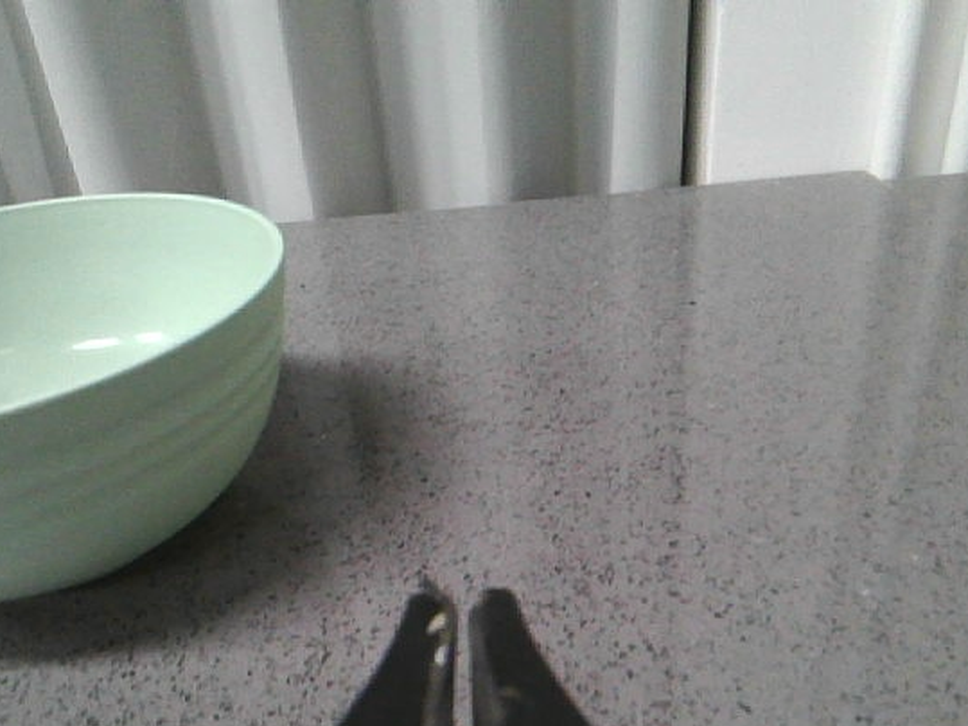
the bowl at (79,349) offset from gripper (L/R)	left by 6.3 inches
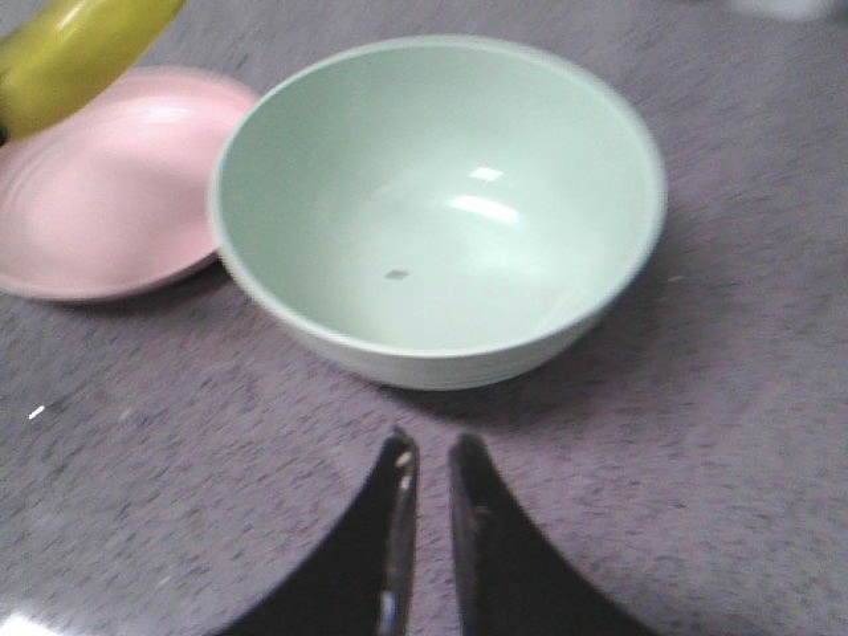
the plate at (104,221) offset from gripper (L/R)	left by 7.6 inches
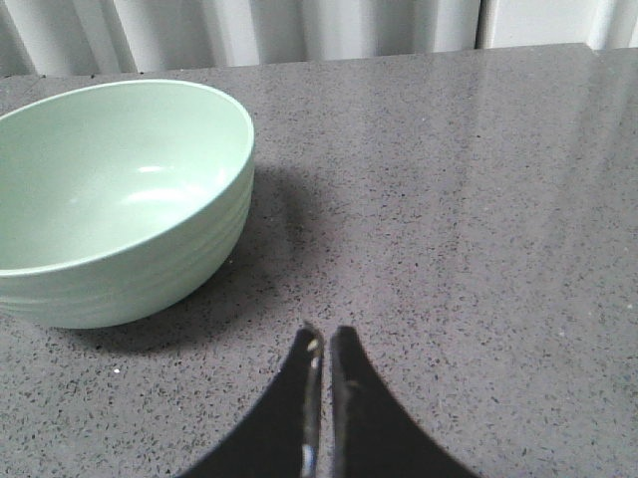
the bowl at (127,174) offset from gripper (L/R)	left by 5.9 inches
